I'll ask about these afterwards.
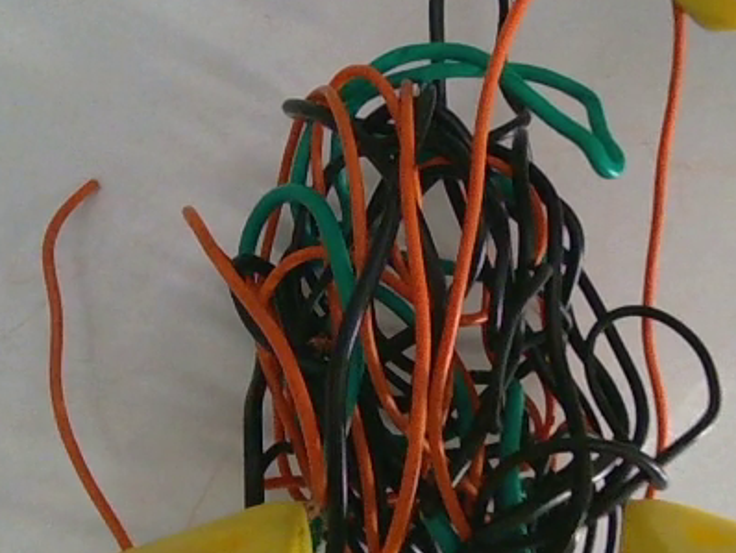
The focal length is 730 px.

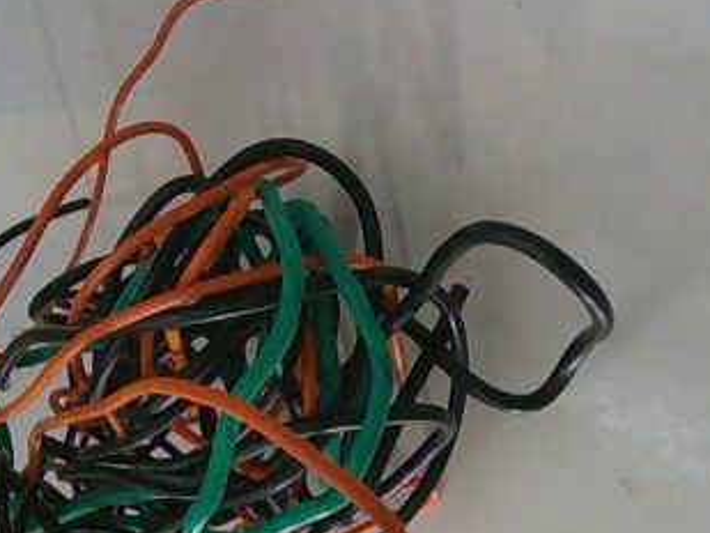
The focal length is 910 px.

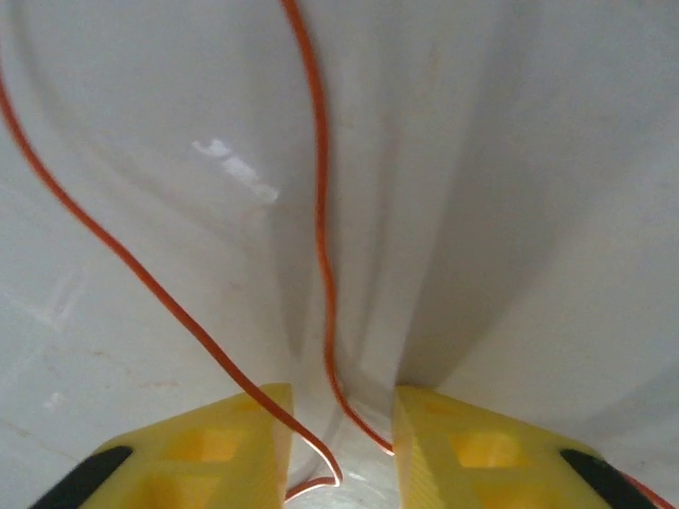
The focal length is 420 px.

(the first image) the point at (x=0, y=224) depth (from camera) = 0.144 meters
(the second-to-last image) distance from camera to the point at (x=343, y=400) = 0.132 meters
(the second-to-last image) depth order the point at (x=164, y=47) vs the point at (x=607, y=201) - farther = the point at (x=164, y=47)
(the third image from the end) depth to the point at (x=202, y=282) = 0.148 meters
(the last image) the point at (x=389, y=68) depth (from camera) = 0.061 meters
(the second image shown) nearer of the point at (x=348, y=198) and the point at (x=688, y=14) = the point at (x=688, y=14)
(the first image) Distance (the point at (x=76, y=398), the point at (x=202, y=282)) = 0.031 meters
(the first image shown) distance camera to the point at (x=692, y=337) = 0.162 meters
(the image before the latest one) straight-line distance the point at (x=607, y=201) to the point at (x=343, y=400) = 0.048 meters
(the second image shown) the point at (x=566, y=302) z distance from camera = 0.136 meters
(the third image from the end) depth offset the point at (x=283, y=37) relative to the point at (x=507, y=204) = 0.034 meters
